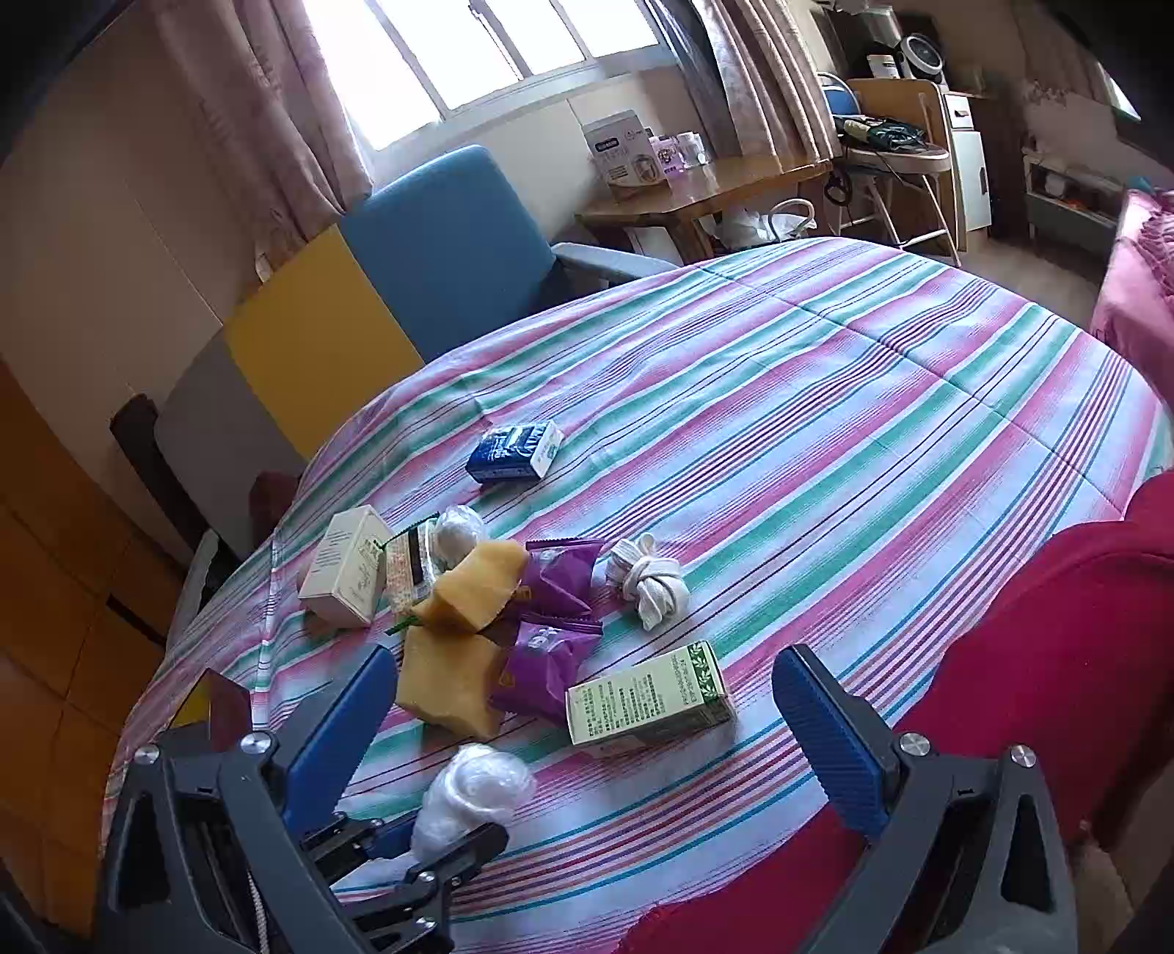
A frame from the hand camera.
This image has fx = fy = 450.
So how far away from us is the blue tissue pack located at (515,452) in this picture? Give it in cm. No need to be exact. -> The depth is 37 centimetres.
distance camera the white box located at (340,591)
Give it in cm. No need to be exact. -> The white box located at (340,591) sits about 32 centimetres away.
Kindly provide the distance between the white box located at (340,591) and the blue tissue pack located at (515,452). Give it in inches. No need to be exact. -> It's about 7 inches.
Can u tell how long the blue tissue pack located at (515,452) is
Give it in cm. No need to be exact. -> Around 8 centimetres, longest side.
